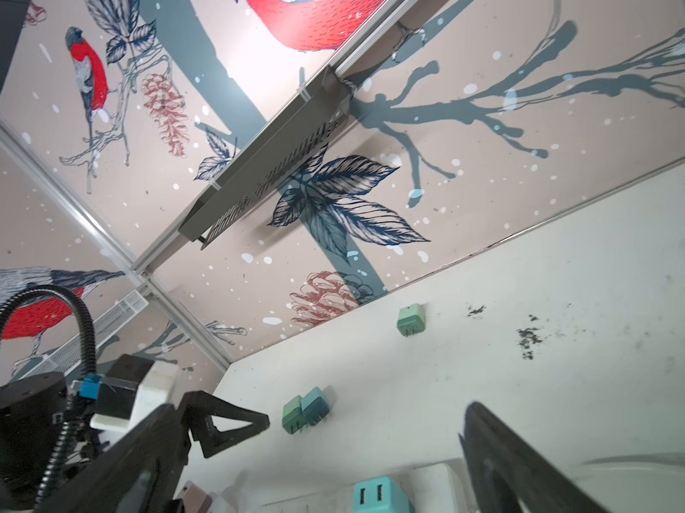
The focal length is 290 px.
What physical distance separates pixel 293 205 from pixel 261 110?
0.658 ft

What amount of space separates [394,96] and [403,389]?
0.46 meters

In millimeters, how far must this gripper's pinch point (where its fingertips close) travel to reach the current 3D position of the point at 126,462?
52

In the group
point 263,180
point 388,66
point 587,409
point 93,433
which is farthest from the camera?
point 388,66

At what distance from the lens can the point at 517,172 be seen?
0.54 metres

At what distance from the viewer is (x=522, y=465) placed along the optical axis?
0.235 ft

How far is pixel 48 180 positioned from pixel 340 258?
0.86 metres

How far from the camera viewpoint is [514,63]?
462mm

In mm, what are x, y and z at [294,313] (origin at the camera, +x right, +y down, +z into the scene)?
(-140, 152, 824)

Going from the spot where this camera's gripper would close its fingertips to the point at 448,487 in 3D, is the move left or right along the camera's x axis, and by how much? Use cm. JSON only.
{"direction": "right", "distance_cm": 10.6}

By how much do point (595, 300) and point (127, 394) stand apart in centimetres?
48.1

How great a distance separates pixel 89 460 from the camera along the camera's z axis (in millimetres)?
220

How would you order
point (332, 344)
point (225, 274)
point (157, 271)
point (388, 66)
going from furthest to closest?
1. point (157, 271)
2. point (225, 274)
3. point (332, 344)
4. point (388, 66)

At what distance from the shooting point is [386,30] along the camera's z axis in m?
0.44

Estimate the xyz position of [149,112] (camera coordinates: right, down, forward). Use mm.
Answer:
(-451, -316, 634)

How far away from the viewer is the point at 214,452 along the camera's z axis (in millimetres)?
291

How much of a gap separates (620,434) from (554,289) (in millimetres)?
185

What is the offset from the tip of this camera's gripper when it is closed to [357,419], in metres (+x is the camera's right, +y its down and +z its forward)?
(0.029, 0.183, 0.351)

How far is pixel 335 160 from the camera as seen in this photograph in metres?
0.60

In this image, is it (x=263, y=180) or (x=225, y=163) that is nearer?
(x=263, y=180)

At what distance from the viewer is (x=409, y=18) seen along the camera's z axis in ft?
1.51

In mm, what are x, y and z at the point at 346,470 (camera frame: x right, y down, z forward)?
(4, 267, 390)

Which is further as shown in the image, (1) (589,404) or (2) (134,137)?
(2) (134,137)

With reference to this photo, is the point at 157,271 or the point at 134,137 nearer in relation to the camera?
the point at 134,137

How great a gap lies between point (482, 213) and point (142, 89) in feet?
2.54

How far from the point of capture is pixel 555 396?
1.030ft

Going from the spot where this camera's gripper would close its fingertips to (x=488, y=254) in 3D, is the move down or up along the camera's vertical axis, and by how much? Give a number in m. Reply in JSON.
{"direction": "up", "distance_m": 0.054}
